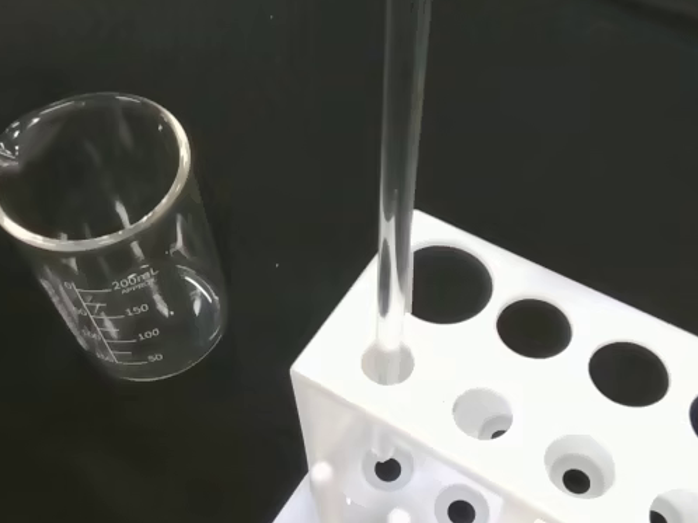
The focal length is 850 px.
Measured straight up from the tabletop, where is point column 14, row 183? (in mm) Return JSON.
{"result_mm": 86}

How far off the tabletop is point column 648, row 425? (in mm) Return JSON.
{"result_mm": 88}

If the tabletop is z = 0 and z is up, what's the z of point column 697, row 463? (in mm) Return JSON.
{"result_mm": 88}

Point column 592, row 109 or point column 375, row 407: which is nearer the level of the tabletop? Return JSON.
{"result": "point column 592, row 109"}

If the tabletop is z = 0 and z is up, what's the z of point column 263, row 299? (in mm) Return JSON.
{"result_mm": 0}

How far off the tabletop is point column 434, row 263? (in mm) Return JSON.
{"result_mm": 83}

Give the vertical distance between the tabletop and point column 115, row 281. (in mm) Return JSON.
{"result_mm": 75}

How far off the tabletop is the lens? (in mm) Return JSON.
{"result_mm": 307}

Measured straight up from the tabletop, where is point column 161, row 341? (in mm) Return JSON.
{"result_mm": 29}

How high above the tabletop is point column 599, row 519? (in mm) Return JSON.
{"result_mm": 87}

